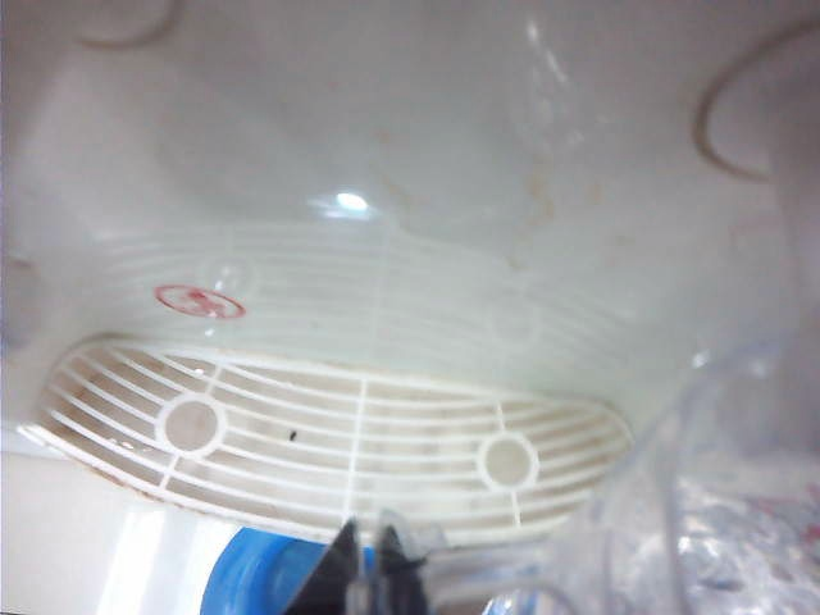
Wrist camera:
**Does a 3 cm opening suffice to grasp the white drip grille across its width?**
no

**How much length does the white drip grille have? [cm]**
about 20.5 cm

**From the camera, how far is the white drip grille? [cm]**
about 21.7 cm

